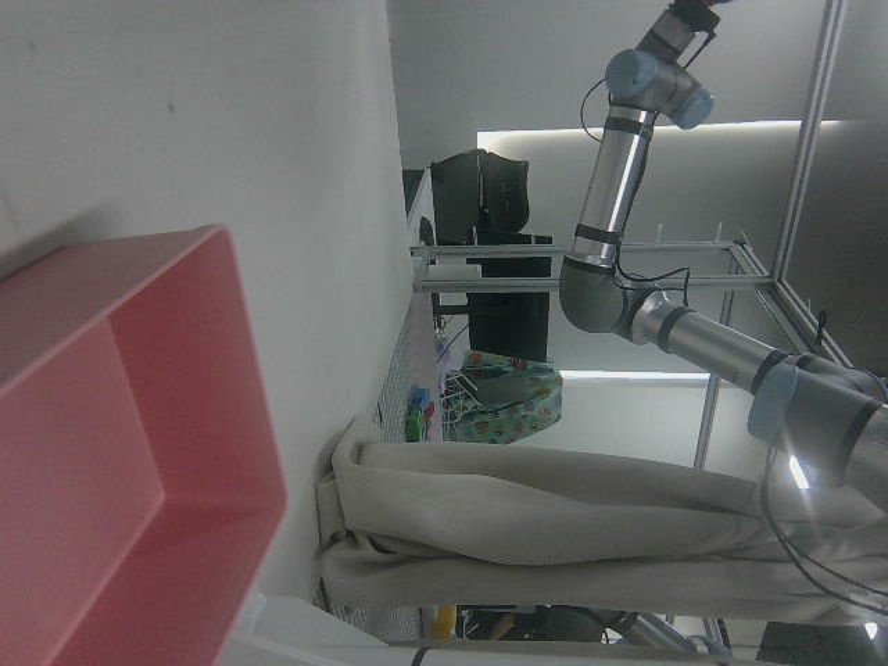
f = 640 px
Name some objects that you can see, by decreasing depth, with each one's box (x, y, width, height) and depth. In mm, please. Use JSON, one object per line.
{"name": "beige cloth", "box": [316, 418, 572, 206], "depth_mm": 870}
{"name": "pink plastic box", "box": [0, 226, 286, 440], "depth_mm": 496}

